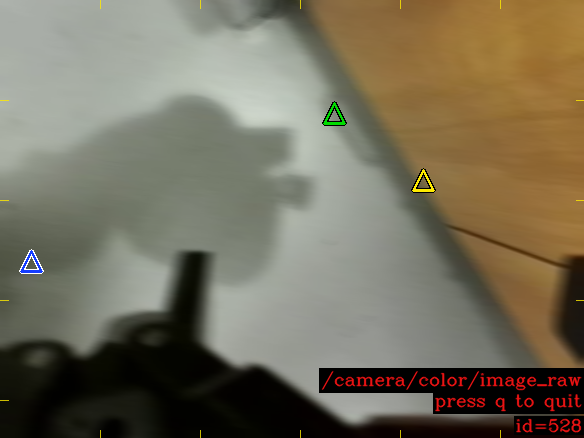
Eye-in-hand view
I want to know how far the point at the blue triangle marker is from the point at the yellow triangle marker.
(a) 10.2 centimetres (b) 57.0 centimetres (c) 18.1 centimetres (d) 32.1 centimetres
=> (b)
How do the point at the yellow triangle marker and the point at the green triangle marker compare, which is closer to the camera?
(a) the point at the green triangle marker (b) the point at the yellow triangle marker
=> (b)
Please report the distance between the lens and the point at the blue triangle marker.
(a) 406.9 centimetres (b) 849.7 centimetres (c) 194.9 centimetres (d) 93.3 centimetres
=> (d)
